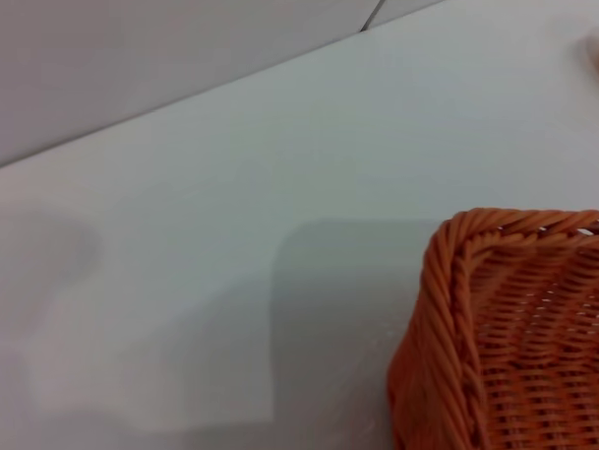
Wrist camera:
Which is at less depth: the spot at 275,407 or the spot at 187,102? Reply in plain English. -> The spot at 275,407 is in front.
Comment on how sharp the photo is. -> The image is somewhat soft and slightly blurry overall.
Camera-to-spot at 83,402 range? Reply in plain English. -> About 228 mm.
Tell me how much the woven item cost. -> The photo can't show what it cost, so I can't tell.
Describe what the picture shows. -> Part of an orange-brown woven basket sits on a plain white surface, casting soft shadows, with a pale vertical surface behind it.
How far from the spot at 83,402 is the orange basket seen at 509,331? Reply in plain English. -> It's about 193 mm.
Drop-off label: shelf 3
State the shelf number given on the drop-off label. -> The label gives shelf 3.
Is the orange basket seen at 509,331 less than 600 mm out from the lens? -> Yes
